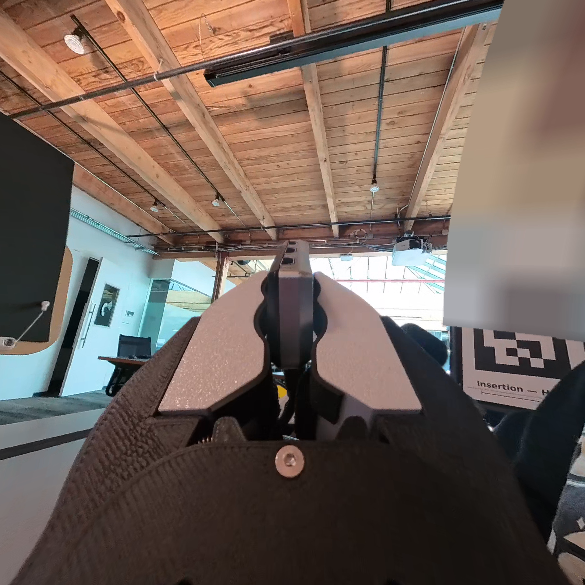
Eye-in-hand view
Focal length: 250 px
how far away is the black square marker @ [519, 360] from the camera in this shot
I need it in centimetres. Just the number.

52.2

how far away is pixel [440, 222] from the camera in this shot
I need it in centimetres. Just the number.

429.0

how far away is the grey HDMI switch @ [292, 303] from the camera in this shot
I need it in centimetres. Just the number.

9.6

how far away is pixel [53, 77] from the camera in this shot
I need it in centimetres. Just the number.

236.8

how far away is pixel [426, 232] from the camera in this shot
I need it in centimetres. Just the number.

433.9

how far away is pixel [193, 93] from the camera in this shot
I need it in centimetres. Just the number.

248.4

